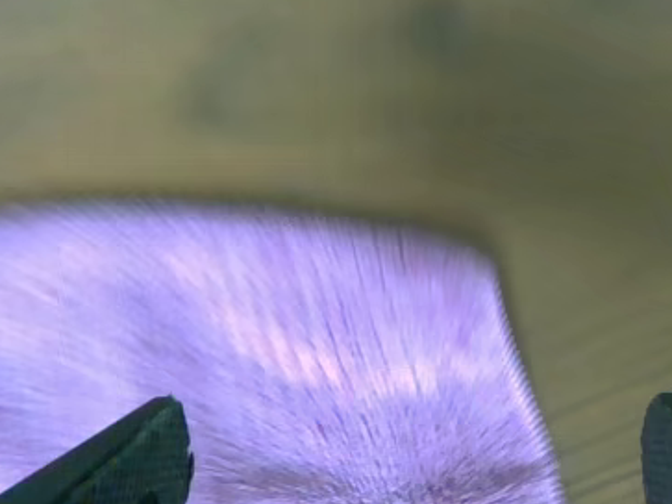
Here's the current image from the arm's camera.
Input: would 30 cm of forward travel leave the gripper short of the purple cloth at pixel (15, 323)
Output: Nope
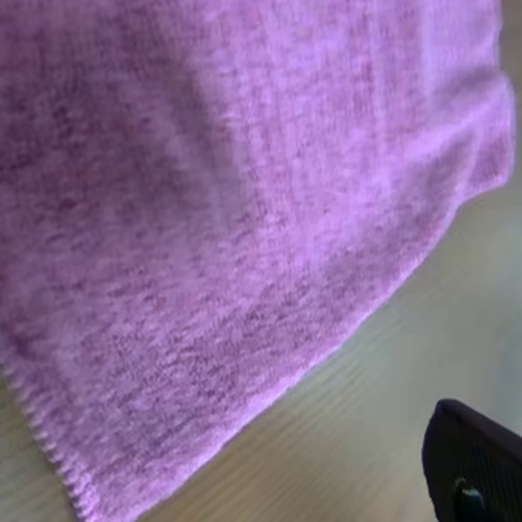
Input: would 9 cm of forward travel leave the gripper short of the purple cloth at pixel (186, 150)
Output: Nope
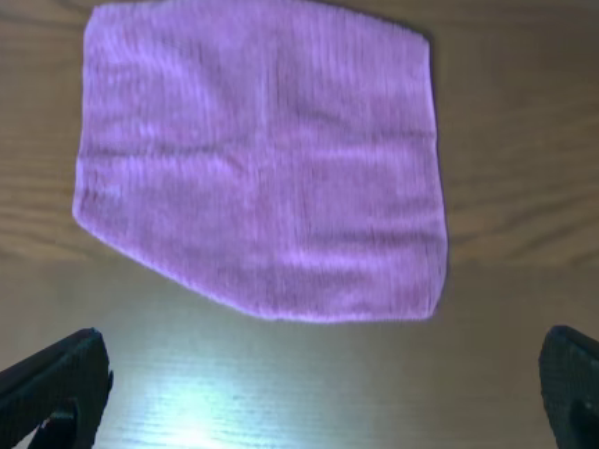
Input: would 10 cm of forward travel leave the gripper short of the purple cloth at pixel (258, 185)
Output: Yep
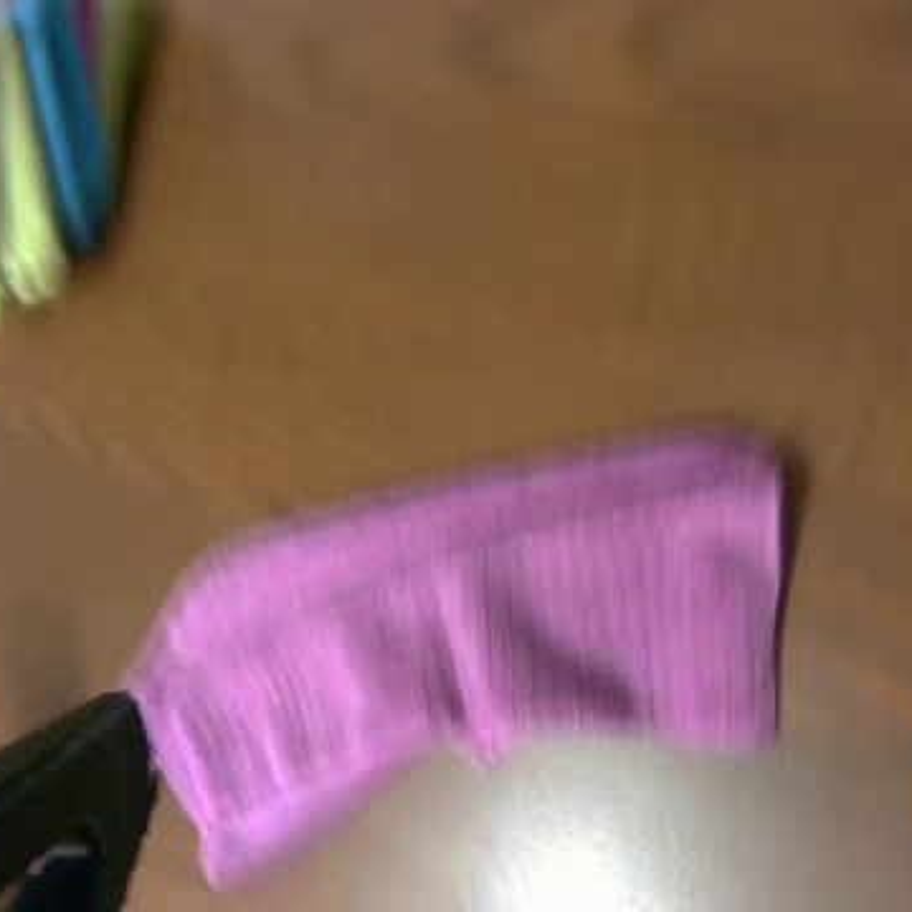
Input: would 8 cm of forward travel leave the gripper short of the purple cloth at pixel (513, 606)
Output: Yep
